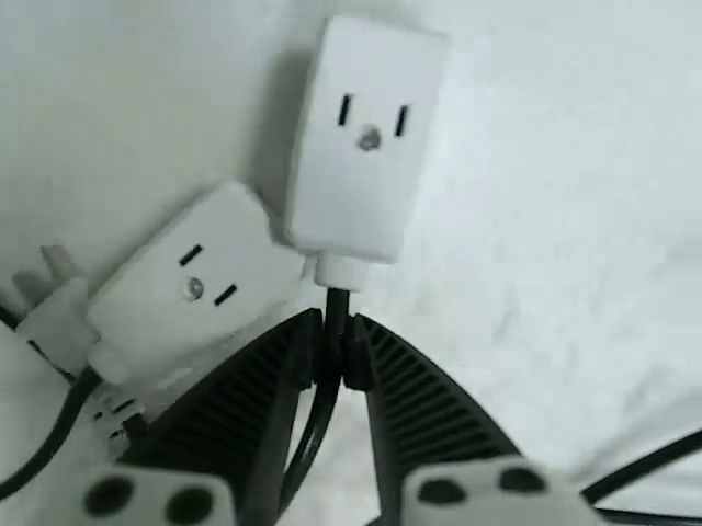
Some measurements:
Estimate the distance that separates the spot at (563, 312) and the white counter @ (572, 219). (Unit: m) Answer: 0.026
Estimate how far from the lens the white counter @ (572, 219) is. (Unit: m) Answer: 0.132
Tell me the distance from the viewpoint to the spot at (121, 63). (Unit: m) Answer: 0.131
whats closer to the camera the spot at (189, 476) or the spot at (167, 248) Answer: spot at (189, 476)
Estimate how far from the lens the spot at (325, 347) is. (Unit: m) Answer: 0.131
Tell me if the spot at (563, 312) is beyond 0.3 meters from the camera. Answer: No.
